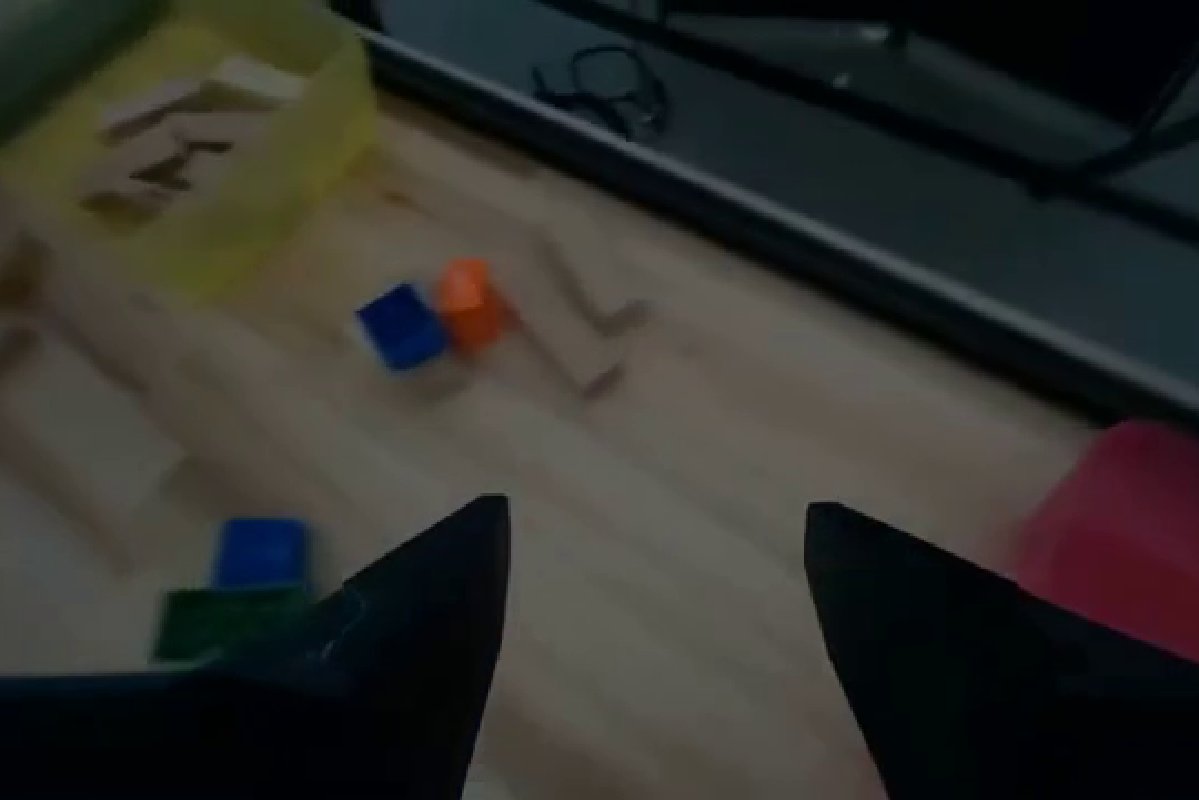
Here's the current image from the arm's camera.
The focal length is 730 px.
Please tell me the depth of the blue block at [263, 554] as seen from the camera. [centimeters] The blue block at [263, 554] sits about 32.5 cm away.
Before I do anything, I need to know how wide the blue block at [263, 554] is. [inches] Something like 1.5 in.
